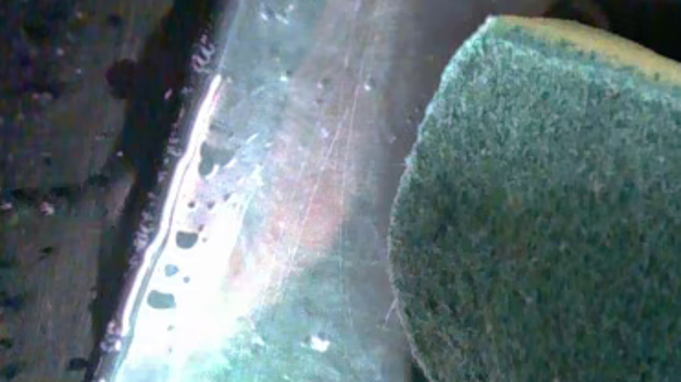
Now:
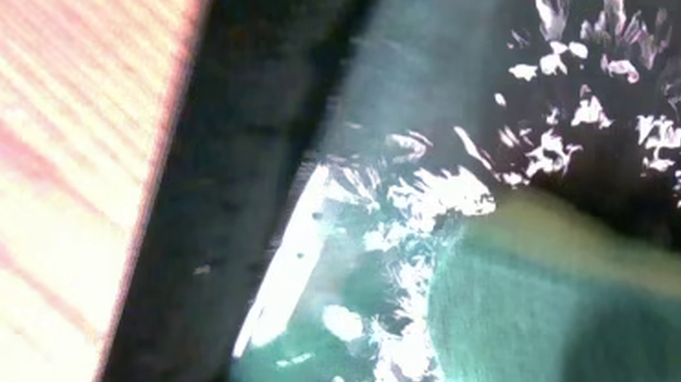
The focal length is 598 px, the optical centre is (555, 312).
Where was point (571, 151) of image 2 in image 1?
hidden
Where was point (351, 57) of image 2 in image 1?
[192, 83]
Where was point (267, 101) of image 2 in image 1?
[46, 154]
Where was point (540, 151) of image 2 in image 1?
hidden
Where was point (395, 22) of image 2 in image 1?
[252, 35]
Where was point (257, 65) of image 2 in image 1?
[10, 102]
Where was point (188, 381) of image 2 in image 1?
out of view
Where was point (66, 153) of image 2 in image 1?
out of view
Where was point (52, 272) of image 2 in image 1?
out of view
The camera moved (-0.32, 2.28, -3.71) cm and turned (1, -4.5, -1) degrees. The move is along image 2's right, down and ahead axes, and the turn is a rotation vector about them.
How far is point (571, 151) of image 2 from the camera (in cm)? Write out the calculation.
In image 1: hidden, so can't triangulate
Depth by eye ≈ 13.4 cm
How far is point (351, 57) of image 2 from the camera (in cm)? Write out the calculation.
In image 1: (192, 83)
Lens distortion: small
With the camera's turn undone = (192, 83) rotated by (-1, 4.5, 1) degrees = (259, 99)
Shift in x = 259 - 351 = -92 px
Pixels from centre = 259 - 555 = -296 px
Depth = (focal length × move right - pixels from centre × move ahead) / shift = (598 × (-0.32) - (-296) × (-3.71)) / (-92) = (-191.36 - 1098.16) / (-92) = -1289.52 / (-92) = 14.0 cm
